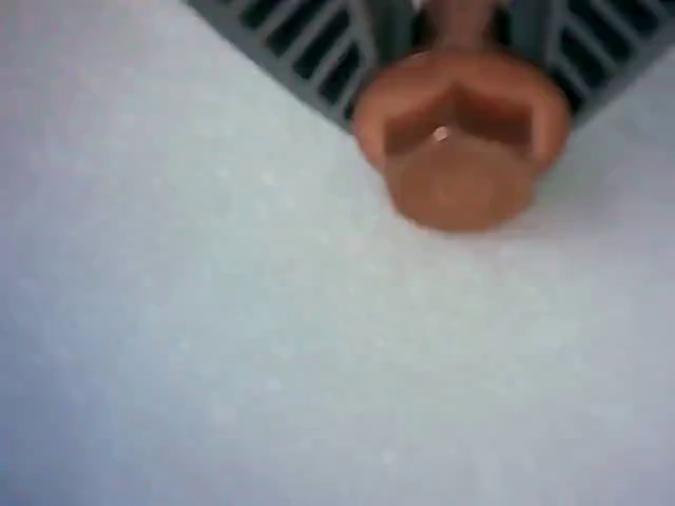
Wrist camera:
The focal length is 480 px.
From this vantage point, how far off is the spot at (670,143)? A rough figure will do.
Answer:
around 11 centimetres
